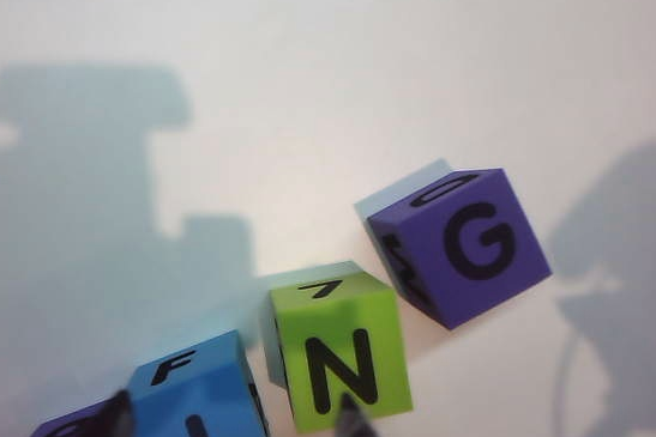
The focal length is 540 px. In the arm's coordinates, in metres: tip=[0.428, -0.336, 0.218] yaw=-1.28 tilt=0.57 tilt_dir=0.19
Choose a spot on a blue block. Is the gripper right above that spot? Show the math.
Blue block: at (200, 424)
Where the gripper would land: (244, 293)
Gap right in the picture ≈ -0.015 m
Gap up in the picture ≈ -0.046 m
Picture right, in the arm's axes = (cos(yaw), sin(yaw)) = (cos(-1.28), sin(-1.28)) = (0.287, -0.958)
Picture up, in the arm's axes = (-sin(yaw), cos(yaw)) = (0.958, 0.287)
Move = gap right × picture right + gap up × picture up = -0.015 × (0.287, -0.958) + (-0.046) × (0.958, 0.287) = (-0.048, 0.001) m
Goal = tip + move = (0.428, -0.336) + (-0.048, 0.001) = (0.380, -0.335) m
Distance to move = √((-0.048)² + 0.001²) = 0.048 m
Lined up (within 0.02 m)? 0.048 ≥ 0.02, so no
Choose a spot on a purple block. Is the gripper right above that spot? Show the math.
Purple block: at (459, 248)
Where the gripper would land: (244, 293)
Gap right in the picture ≈ 0.089 m
Gap up in the picture ≈ 0.026 m
Picture right, in the arm's axes = (cos(yaw), sin(yaw)) = (cos(-1.28), sin(-1.28)) = (0.287, -0.958)
Picture up, in the arm's axes = (-sin(yaw), cos(yaw)) = (0.958, 0.287)
Move = gap right × picture right + gap up × picture up = 0.089 × (0.287, -0.958) + 0.026 × (0.958, 0.287) = (0.050, -0.078) m
Goal = tip + move = (0.428, -0.336) + (0.050, -0.078) = (0.478, -0.414) m
Distance to move = √(0.050² + (-0.078)²) = 0.093 m
Lined up (within 0.02 m)? 0.093 ≥ 0.02, so no
